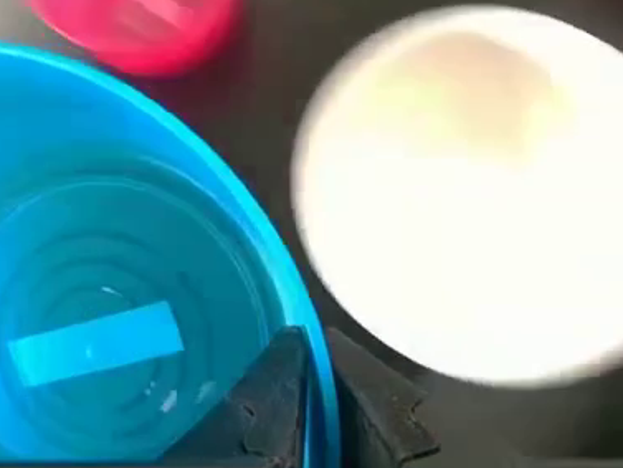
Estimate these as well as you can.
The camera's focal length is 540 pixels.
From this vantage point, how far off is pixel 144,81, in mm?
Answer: ~308 millimeters
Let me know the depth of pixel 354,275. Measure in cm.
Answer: ~22.4 centimeters
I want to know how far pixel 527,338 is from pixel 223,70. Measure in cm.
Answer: ~21.2 centimeters
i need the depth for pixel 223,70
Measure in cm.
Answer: ~30.8 centimeters
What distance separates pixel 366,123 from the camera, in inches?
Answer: ~9.5 inches
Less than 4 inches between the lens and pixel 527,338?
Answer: no
